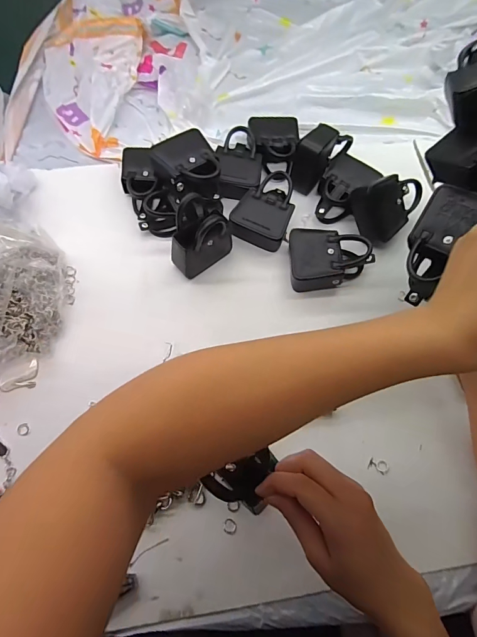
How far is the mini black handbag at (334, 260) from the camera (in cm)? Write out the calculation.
Edges: (289, 259), (375, 259)
Real size ~ 10.9 cm
Size in pixels = 375 - 289 = 86 px
Focal length ~ 350 px
Depth = focal length * real size / size in pixels = 350 * 10.9 / 86 = 44.4 cm
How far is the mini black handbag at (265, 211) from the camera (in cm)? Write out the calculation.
Edges: (282, 171), (248, 243)
Real size ~ 10.9 cm
Size in pixels = sqrt((282 - 248)**2 + (243 - 171)**2) = 80 px
Depth = focal length * real size / size in pixels = 350 * 10.9 / 80 = 47.7 cm
